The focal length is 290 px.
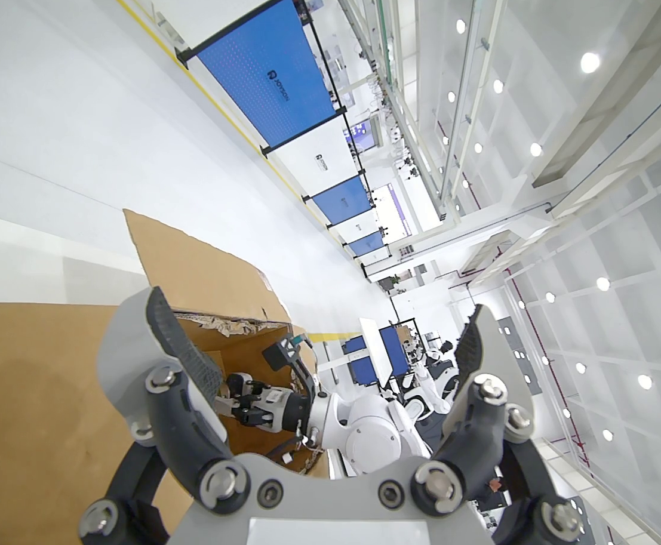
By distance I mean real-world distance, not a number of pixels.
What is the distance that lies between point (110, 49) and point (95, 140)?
0.825 m

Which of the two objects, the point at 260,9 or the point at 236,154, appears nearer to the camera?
the point at 260,9

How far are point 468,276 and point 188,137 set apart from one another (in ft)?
23.487

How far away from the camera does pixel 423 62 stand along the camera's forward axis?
6179 millimetres

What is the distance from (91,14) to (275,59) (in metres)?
1.606

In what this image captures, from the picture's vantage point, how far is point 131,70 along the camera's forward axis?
179.2 cm

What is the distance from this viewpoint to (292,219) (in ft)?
13.005

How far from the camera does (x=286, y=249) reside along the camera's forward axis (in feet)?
10.947

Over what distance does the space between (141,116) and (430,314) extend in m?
7.335

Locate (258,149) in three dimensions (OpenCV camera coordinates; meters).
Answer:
(-0.917, -1.571, 3.759)

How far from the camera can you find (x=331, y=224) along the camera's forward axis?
232.76 inches

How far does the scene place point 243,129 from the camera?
3.473 m

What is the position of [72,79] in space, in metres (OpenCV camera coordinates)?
(-1.199, -0.903, 1.288)

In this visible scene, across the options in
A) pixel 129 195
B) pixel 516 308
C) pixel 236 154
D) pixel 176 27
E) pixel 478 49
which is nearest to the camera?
pixel 129 195

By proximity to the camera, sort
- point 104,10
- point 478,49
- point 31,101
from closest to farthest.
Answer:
point 31,101
point 104,10
point 478,49

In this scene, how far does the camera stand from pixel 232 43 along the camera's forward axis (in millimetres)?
2570

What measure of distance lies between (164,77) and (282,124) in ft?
5.119

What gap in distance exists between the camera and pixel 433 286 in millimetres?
7588

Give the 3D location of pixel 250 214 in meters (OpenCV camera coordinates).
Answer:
(-0.747, -0.544, 2.717)

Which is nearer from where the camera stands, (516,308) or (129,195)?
(129,195)

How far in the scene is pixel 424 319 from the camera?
765.3 centimetres

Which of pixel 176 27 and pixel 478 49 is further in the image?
pixel 478 49

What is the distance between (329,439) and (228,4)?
313.4 centimetres
